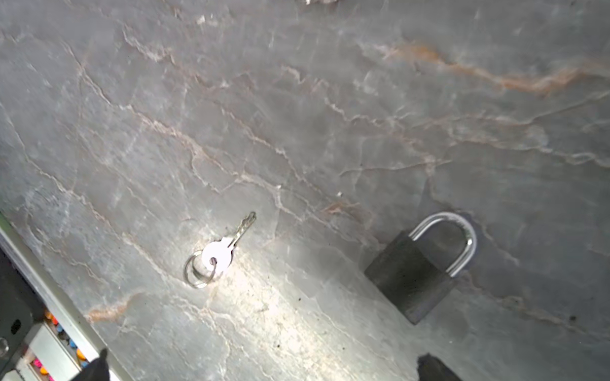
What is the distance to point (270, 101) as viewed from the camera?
0.651ft

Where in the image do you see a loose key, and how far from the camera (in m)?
(220, 250), 0.200 m

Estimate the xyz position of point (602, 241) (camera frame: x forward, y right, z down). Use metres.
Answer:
(0.170, 0.130, 0.021)

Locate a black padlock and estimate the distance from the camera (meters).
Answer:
(416, 270), 0.170 meters

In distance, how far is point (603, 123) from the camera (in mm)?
171

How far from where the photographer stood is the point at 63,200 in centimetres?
22.2

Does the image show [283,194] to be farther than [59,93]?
No

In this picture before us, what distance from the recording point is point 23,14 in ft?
0.772

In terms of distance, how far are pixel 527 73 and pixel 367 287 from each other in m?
0.124

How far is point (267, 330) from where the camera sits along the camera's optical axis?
0.634 feet

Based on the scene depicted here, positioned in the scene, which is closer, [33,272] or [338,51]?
[338,51]

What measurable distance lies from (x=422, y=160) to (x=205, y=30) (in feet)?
0.487

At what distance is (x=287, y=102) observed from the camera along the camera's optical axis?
0.197 m

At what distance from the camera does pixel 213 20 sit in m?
0.207

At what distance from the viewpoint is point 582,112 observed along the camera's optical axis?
0.173m

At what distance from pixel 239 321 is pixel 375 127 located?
0.418 ft

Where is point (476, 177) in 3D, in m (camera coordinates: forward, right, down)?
(0.179, 0.082, -0.006)

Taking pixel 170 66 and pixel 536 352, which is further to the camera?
pixel 170 66

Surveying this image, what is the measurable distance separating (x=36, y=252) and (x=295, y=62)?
0.719ft
